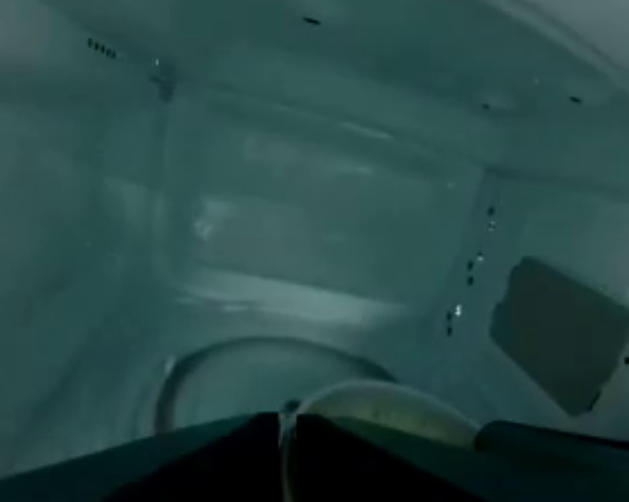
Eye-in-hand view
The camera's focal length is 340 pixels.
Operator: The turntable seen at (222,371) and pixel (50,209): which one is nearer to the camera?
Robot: pixel (50,209)
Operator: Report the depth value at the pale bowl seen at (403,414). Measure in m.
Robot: 0.136
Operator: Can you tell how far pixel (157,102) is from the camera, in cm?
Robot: 21.7
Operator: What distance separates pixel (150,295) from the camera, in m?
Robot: 0.251
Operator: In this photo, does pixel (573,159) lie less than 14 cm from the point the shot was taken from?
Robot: no
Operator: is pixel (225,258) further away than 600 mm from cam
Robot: no
